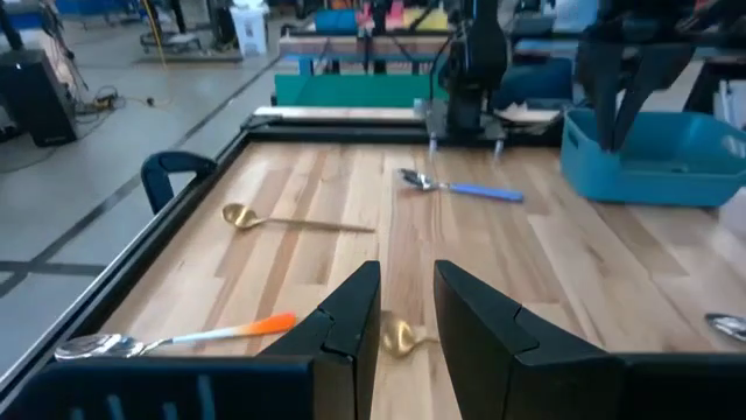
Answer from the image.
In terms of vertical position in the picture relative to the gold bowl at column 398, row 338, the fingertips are further up.
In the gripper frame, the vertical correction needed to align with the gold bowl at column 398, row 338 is 146 millimeters down.
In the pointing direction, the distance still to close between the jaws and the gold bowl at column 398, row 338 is 157 millimeters.
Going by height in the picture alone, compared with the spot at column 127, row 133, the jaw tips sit lower.
